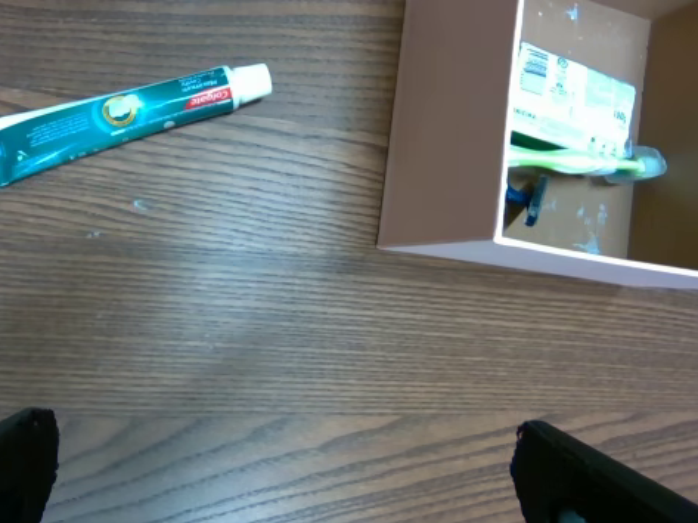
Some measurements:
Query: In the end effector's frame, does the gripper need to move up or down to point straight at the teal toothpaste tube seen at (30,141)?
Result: Up.
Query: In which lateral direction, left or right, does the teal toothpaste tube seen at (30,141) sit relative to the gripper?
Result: left
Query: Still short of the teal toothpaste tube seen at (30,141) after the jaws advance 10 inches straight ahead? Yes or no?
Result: No.
